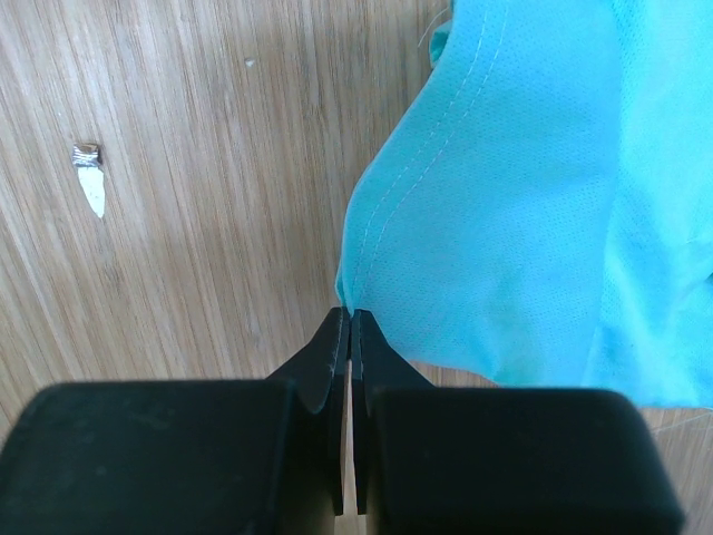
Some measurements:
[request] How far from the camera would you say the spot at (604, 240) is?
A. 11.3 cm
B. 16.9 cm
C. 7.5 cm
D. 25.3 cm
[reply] B.
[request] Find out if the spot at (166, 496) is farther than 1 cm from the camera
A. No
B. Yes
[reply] B.
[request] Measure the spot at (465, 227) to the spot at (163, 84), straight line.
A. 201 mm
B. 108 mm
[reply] B.
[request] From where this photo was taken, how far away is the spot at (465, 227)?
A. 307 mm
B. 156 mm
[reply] B.
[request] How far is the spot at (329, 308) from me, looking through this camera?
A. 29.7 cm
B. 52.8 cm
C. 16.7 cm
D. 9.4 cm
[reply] C.
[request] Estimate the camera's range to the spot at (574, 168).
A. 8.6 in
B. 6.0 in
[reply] B.
